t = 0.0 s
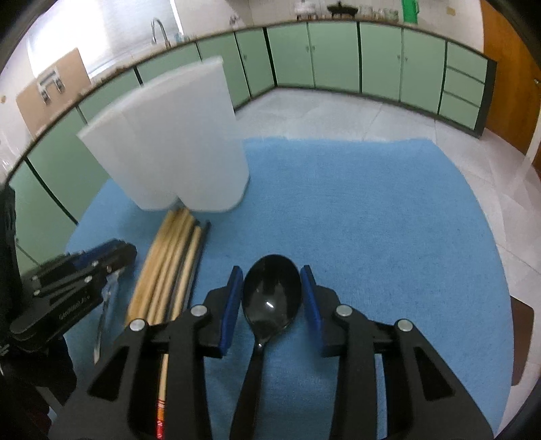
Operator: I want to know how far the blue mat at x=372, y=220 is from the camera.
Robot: Around 159 millimetres.
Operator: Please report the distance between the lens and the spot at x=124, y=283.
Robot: Around 160 millimetres.
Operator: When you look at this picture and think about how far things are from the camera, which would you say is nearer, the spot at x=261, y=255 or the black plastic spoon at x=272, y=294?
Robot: The black plastic spoon at x=272, y=294.
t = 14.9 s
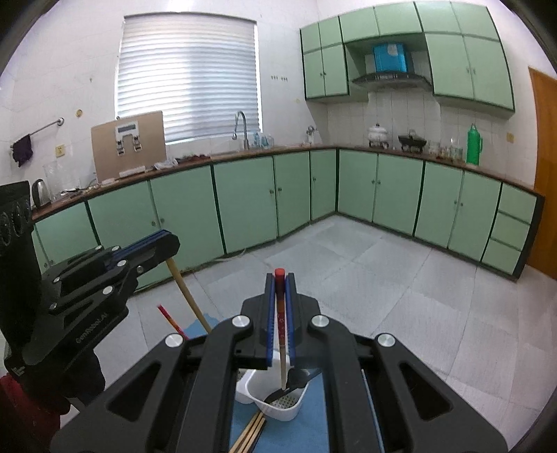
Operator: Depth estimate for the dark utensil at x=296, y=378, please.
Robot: Around 223 millimetres.
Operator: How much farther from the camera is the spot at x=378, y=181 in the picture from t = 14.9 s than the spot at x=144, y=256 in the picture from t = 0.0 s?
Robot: 1658 millimetres.
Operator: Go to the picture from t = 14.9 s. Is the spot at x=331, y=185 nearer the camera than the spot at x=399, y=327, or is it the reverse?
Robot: The spot at x=399, y=327.
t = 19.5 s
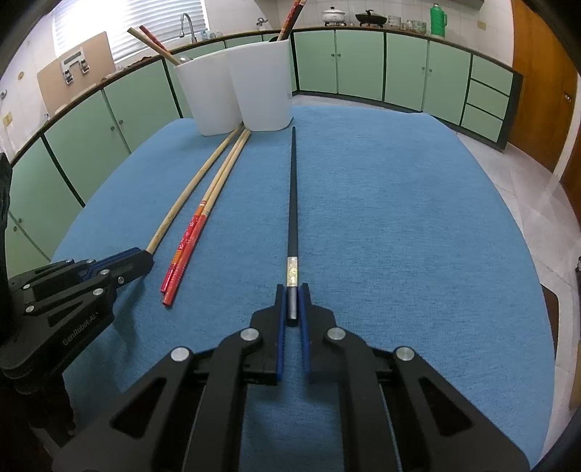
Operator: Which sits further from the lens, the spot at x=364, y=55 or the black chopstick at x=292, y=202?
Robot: The spot at x=364, y=55.
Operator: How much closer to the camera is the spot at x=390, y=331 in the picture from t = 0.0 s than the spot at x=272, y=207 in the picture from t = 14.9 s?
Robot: 1669 millimetres.
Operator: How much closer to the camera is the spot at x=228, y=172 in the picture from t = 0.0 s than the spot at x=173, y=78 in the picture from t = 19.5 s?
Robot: 853 millimetres.
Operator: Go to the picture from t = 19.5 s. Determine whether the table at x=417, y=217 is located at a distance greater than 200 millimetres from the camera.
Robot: No.
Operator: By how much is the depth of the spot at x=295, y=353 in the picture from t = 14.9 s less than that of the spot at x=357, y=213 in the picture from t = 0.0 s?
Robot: 100 millimetres.
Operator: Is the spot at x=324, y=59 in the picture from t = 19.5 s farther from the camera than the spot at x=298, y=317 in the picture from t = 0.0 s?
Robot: Yes.
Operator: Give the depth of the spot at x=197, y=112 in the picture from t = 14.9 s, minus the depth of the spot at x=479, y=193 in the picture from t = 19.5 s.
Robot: 1445 millimetres.
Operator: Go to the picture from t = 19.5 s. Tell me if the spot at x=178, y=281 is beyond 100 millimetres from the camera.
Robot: Yes.
